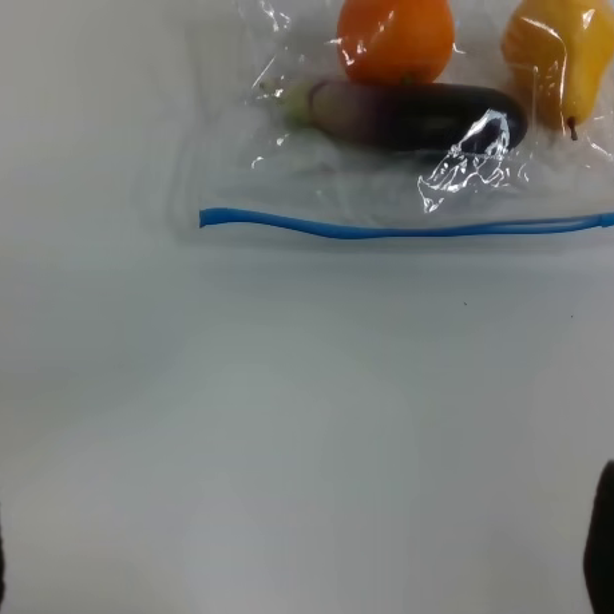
**Question:** If you swept your eyes down from the top edge of the picture, which of the dark eggplant at (464, 119) or the blue zip strip at (214, 214) would you come to first? Format: JSON
**Answer:** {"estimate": "the dark eggplant"}

**Question:** Pulling the dark eggplant at (464, 119) to centre it in the picture: is the leading edge its left or right side? Format: JSON
**Answer:** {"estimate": "left"}

**Question:** Rotate the picture 90 degrees clockwise. Does the dark eggplant at (464, 119) end up above or below the yellow pear at (559, 43)? Format: JSON
**Answer:** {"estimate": "above"}

**Question:** Reading the photo as a north-up map, which of the blue zip strip at (214, 214) or the yellow pear at (559, 43) would you reach first when walking in from its southern edge? Format: JSON
**Answer:** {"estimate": "the blue zip strip"}

**Question:** Counting items across the picture from one side, which side, left or right, should you count from for the blue zip strip at (214, 214) to be counted after the yellow pear at (559, 43)? Format: JSON
**Answer:** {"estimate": "right"}

